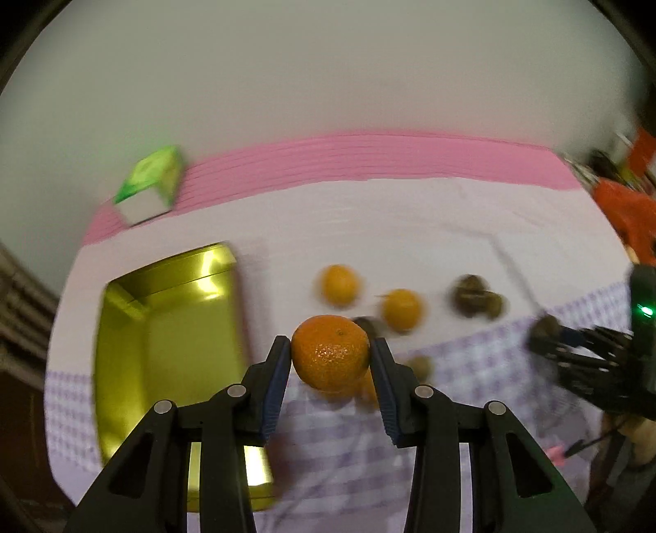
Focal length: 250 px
**Question:** Find the distance between point [504, 140] and the camera. Give it in cm. Roughly is fine. Digits only.
**Answer:** 43

**Question:** Find the distance between point [279, 327] and the camera. Give it in cm. Roughly is fine. Digits only.
**Answer:** 23

**Question:** Find the distance between point [232, 418] and the camera. Give it in cm. Roughly is fine. Digits only.
**Answer:** 6

**Question:** Find the distance between point [247, 148] and the camera. Give it in cm. Roughly is fine. Digits only.
**Answer:** 40

**Question:** Find the distance between point [399, 300] and the camera. Give it in cm. Roughly is fine. Digits only.
**Answer:** 21

